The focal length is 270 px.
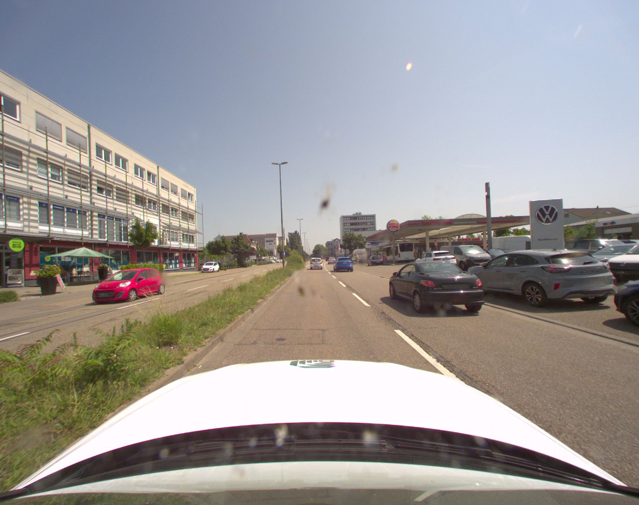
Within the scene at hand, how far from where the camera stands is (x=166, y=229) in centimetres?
3651

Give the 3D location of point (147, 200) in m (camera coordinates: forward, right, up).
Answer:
(32.32, -20.98, 6.14)

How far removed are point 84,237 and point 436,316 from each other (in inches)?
1127

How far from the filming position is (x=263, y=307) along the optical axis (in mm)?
8569

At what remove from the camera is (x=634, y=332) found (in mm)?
5243

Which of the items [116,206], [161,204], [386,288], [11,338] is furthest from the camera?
[161,204]

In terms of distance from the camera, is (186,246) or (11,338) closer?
(11,338)

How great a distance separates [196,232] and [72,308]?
113 feet

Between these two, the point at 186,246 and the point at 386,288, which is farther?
the point at 186,246

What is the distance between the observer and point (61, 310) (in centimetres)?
1045

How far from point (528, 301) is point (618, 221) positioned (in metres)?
46.6

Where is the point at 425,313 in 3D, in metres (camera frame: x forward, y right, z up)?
(6.99, 2.66, -1.52)

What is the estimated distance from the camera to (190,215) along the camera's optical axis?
44096 millimetres

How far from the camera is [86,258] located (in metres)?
21.9

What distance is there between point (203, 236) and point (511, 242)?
4210 centimetres

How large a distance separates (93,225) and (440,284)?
2946 centimetres

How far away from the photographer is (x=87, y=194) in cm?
2362

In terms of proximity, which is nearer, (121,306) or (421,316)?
(421,316)

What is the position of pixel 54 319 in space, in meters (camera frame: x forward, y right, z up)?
(8.43, -8.57, -2.14)

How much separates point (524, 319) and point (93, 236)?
102 ft

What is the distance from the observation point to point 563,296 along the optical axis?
280 inches

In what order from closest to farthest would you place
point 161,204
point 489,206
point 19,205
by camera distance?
point 19,205, point 489,206, point 161,204

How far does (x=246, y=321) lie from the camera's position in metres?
6.59
